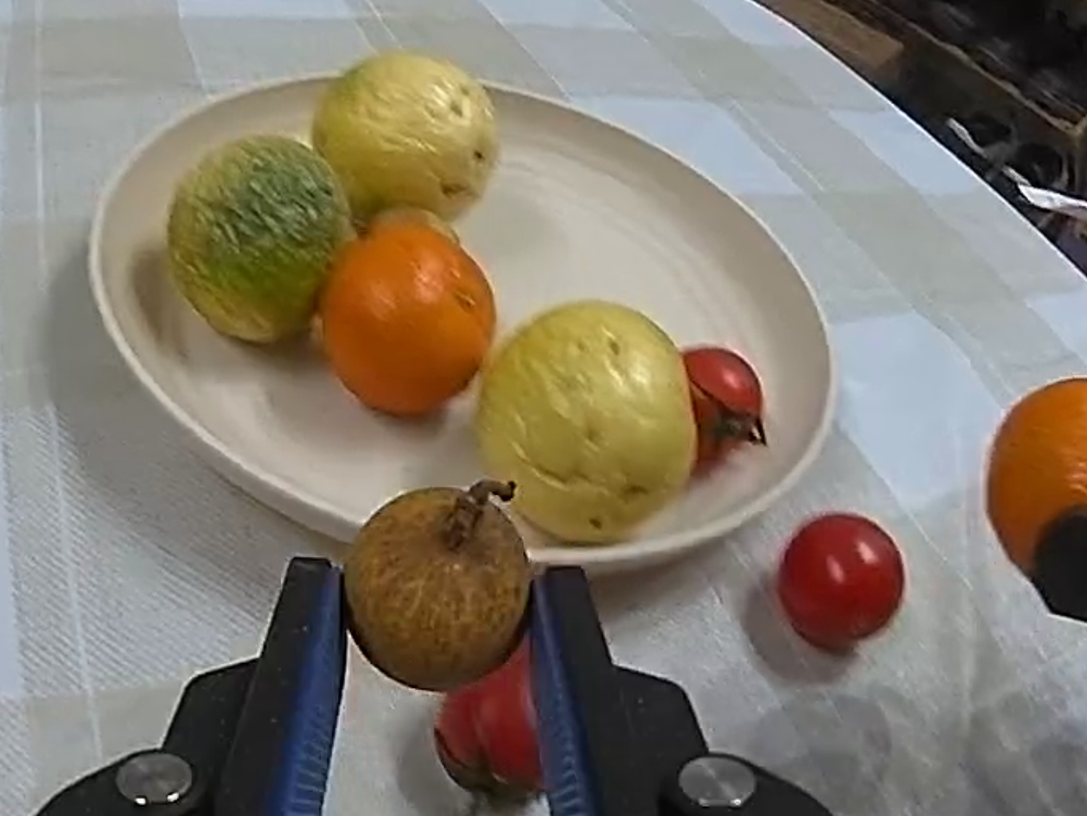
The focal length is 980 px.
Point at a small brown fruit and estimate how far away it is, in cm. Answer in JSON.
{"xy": [438, 572], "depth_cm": 11.4}
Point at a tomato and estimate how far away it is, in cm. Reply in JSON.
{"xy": [837, 572], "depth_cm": 19.7}
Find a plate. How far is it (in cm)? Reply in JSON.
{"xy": [588, 211], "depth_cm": 31.8}
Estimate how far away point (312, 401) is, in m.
0.234
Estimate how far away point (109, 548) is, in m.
0.194
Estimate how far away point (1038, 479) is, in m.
0.143
